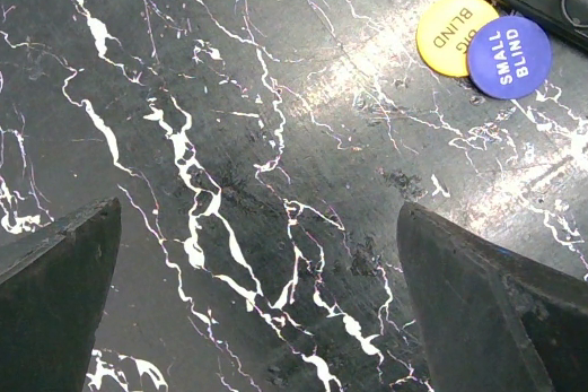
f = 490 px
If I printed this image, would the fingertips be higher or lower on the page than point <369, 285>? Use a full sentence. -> In the image, the fingertips appear higher than point <369, 285>.
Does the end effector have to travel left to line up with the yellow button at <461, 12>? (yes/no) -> No
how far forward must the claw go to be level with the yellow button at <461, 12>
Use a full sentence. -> Along the gripper's pointing direction, the yellow button at <461, 12> lies ahead of the fingertips by 166 millimeters.
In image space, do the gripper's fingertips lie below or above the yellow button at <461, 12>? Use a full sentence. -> The gripper's fingertips appear below the yellow button at <461, 12> in the picture.
